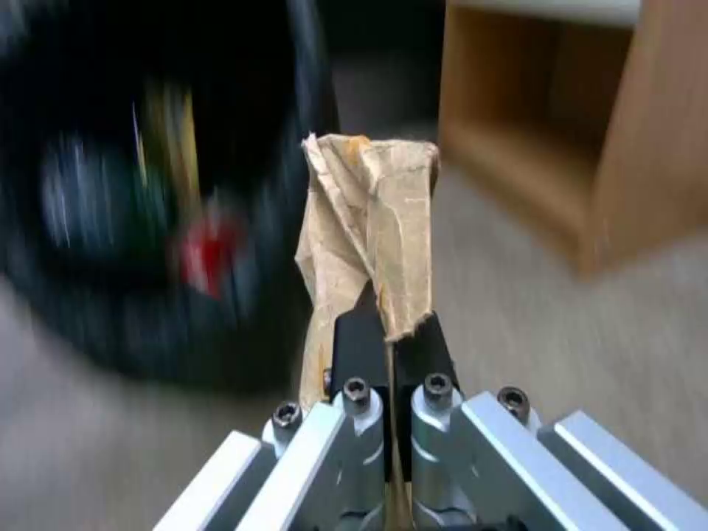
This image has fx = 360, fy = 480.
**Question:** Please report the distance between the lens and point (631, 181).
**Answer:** 48.1cm

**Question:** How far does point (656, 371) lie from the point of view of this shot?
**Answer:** 44.8cm

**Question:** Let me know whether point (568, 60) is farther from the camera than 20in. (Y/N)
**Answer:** Y

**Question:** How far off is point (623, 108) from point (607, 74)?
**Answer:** 38.6cm

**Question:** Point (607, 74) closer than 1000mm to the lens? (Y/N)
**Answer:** Y

